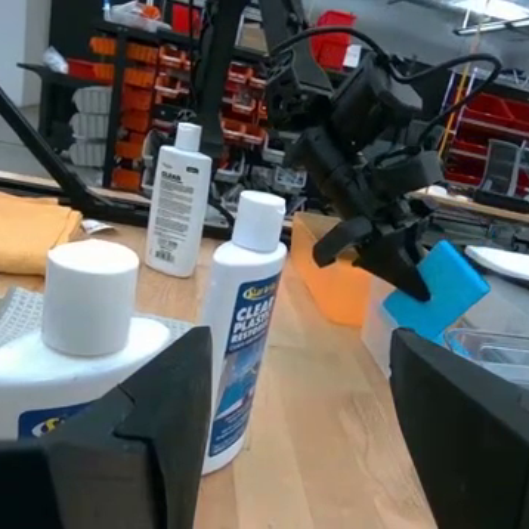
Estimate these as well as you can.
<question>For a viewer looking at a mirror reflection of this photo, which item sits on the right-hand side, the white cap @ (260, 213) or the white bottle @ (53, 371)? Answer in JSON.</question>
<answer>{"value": "the white bottle"}</answer>
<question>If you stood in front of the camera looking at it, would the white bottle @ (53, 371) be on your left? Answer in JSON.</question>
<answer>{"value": "no"}</answer>
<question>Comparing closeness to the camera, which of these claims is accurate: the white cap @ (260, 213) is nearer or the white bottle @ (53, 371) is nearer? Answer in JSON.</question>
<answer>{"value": "the white bottle is nearer"}</answer>
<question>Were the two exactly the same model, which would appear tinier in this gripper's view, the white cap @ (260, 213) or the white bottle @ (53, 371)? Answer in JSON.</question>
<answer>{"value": "the white cap"}</answer>
